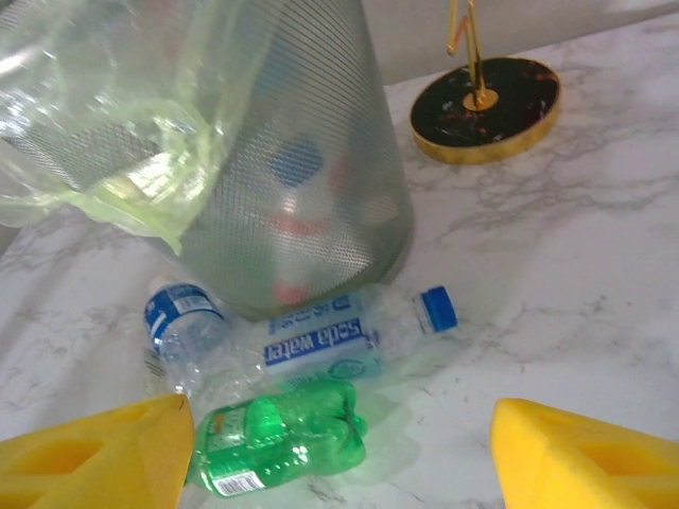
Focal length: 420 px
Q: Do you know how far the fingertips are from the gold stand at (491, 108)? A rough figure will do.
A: 42 cm
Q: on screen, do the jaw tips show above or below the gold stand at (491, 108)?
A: below
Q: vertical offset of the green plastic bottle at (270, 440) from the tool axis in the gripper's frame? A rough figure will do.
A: 15 cm down
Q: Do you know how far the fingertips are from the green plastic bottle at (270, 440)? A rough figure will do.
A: 20 cm
